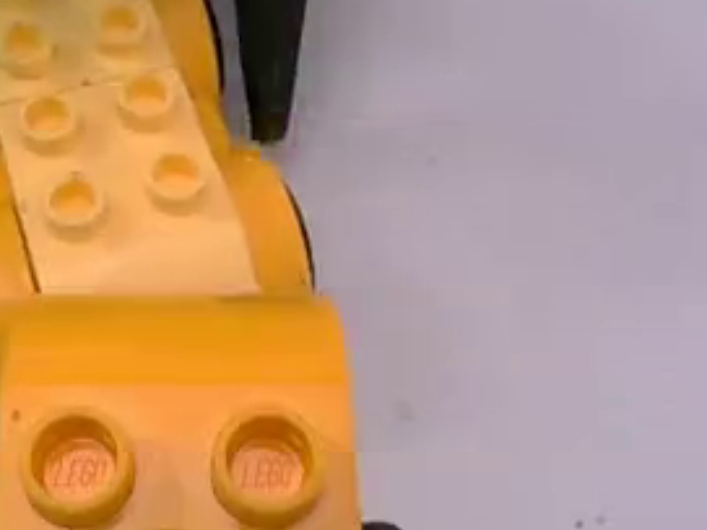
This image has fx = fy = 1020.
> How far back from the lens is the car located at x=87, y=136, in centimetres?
15.7
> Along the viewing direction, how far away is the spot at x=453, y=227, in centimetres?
20.9
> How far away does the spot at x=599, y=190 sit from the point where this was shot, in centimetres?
22.0
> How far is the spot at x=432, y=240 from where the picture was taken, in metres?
0.207
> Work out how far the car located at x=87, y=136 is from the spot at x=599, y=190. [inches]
4.4
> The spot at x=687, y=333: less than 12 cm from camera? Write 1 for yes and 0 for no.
0
